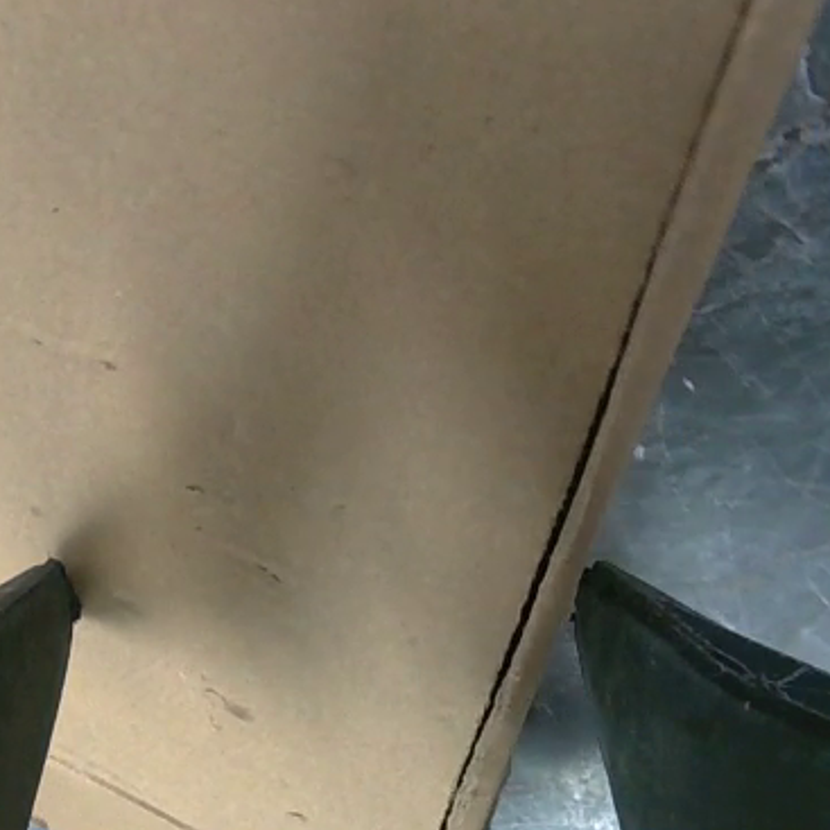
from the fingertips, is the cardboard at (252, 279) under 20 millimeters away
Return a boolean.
False
